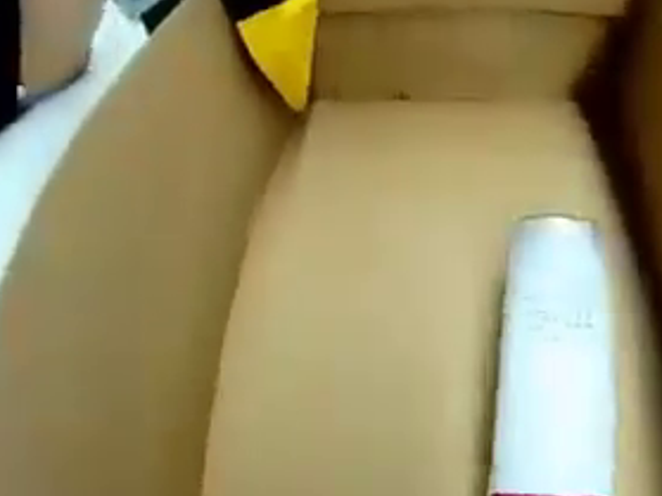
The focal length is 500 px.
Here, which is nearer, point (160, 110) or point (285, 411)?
point (160, 110)

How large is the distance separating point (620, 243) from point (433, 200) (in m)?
0.073

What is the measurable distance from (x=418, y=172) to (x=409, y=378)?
0.289 ft

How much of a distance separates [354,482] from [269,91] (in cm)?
15.2

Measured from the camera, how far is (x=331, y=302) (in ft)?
0.570

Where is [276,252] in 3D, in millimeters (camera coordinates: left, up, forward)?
(21, -1, 193)

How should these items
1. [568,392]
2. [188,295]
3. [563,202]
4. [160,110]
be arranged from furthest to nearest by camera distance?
[563,202] → [188,295] → [160,110] → [568,392]

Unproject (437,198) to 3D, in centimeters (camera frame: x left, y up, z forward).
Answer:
(-4.1, 1.9, 19.0)

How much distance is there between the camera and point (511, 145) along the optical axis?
0.654 feet

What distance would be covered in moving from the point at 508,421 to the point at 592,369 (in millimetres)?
25

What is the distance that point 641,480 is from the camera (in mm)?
112

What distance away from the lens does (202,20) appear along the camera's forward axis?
14.8 centimetres

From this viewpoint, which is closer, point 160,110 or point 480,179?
point 160,110

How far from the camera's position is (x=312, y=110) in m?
0.241

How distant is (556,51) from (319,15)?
0.333ft

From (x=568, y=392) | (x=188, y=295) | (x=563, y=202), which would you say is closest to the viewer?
(x=568, y=392)

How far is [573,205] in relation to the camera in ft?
0.573

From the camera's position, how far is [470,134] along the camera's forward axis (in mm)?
208

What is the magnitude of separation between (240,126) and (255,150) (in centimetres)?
1.6

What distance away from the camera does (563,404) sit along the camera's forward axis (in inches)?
4.09

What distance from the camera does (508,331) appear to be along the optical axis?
125 mm

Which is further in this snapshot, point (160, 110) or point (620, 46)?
point (620, 46)

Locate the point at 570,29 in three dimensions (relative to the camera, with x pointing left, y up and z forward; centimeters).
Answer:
(-9.0, 9.5, 17.8)
